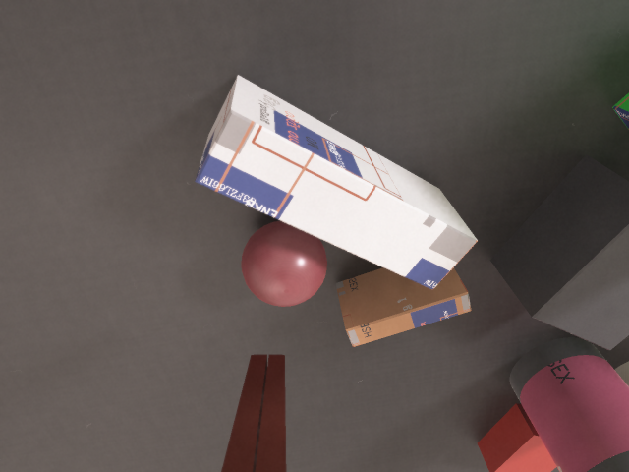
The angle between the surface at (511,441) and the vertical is 0°.
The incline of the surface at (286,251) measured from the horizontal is 51°.
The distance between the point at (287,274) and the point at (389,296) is 0.06 metres.
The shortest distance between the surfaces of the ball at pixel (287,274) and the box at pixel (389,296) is 0.02 metres.
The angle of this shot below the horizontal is 56°.
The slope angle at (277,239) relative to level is 70°.
